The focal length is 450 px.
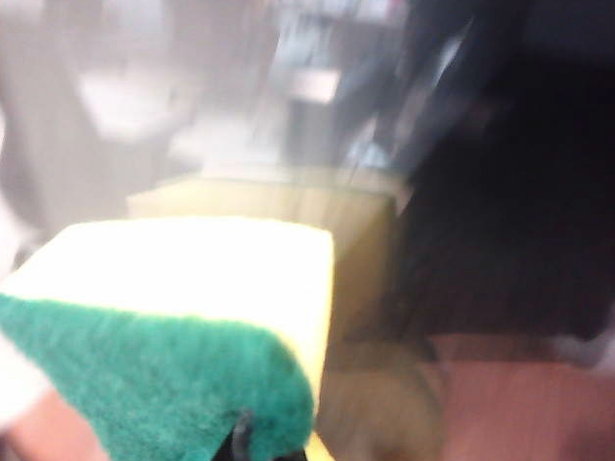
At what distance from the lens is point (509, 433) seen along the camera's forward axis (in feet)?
1.734

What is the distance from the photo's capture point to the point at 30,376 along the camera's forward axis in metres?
0.528

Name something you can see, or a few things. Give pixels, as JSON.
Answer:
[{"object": "glass", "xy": [463, 191]}, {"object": "sponge", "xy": [169, 319]}]

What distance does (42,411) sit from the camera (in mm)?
508

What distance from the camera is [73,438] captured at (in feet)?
1.590

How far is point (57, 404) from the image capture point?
0.516 meters

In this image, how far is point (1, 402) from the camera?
506 mm

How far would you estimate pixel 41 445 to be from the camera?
1.561ft

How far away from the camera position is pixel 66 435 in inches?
19.18
